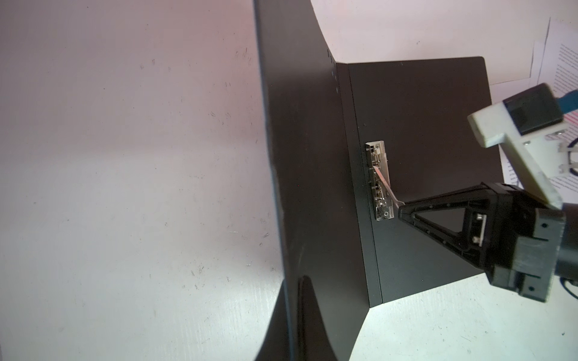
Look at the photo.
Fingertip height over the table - 158 millimetres.
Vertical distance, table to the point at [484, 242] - 106 millimetres.
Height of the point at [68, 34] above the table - 0 millimetres.
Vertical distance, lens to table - 252 millimetres.
